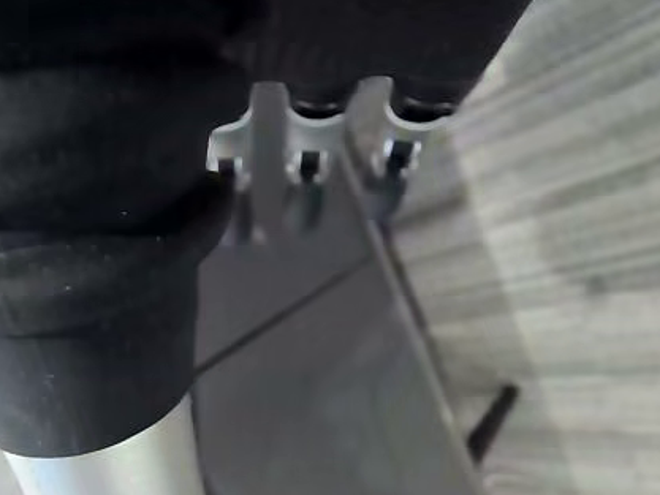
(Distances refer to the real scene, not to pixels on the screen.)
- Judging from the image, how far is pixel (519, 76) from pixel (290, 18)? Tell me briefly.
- Around 64 cm.
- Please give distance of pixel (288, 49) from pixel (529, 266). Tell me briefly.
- About 71 cm.
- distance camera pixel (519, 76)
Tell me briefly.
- Approximately 64 cm.
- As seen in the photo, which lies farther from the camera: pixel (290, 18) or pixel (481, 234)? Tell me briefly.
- Pixel (481, 234).
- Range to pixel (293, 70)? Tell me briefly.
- 9 cm.
